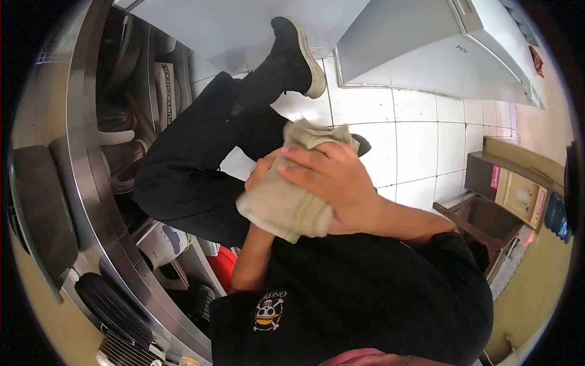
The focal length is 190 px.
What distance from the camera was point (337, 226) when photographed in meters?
0.215

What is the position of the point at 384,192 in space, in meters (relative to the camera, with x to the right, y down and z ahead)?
(0.580, 0.021, 1.071)

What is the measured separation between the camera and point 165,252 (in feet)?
1.529

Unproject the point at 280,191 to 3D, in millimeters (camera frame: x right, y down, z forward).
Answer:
(-13, 3, 208)

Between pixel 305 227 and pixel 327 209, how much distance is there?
35 mm

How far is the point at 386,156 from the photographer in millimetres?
1013

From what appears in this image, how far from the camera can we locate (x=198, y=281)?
62.3 centimetres

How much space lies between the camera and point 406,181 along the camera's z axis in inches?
41.24

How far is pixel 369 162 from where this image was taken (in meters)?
1.028

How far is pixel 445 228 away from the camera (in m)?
0.260

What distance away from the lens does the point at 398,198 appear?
1.072 meters

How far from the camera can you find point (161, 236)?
46.1 cm

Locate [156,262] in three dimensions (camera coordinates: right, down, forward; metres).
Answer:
(-0.405, 0.218, 0.420)

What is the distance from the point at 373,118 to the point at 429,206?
0.815m
